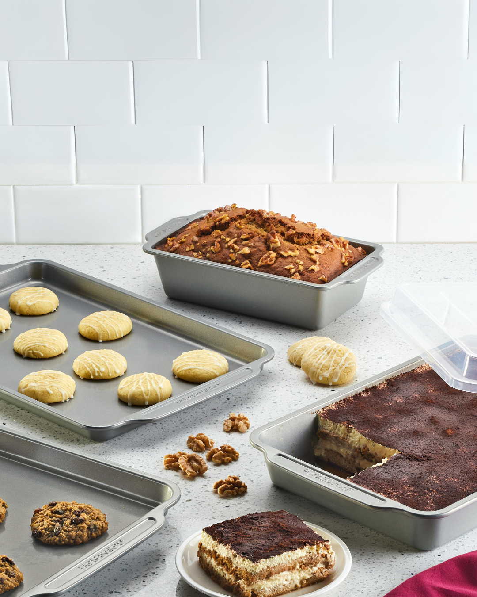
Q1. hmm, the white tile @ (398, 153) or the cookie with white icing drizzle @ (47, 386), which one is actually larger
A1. white tile

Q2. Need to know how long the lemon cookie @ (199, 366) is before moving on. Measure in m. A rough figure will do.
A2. 0.05

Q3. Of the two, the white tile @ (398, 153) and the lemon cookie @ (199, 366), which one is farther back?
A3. white tile

